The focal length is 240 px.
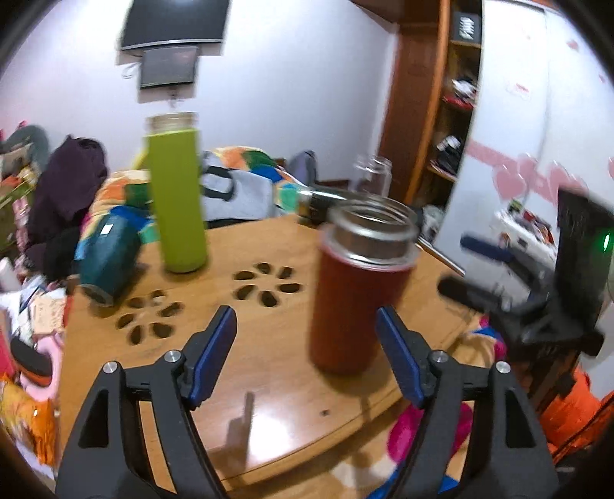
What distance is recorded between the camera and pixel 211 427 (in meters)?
0.12

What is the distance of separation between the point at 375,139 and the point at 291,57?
4.379 feet

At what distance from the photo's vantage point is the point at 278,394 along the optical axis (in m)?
0.15

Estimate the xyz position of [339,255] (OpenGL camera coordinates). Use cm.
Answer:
(1.6, -0.4, -11.7)

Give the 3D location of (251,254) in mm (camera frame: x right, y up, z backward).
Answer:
(-74, -9, -305)

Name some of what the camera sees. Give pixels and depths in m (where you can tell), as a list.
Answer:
- clear glass jar [372, 177]
- red cup [355, 292]: 0.120 m
- round wooden table [269, 357]: 0.177 m
- tall green bottle [176, 195]: 0.212 m
- dark teal cup [107, 257]: 0.179 m

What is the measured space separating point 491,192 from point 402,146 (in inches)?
50.81

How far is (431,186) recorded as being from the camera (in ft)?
5.18

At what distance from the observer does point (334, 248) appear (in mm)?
120

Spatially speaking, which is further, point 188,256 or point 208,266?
point 208,266

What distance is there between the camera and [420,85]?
5.527 ft

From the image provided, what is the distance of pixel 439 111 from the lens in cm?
116.8

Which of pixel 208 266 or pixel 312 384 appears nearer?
pixel 312 384

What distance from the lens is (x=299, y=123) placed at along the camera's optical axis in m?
1.83

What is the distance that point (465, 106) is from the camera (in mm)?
1028

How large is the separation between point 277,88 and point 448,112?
4.261 feet

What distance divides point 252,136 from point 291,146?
0.38m

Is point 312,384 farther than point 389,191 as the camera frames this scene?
No
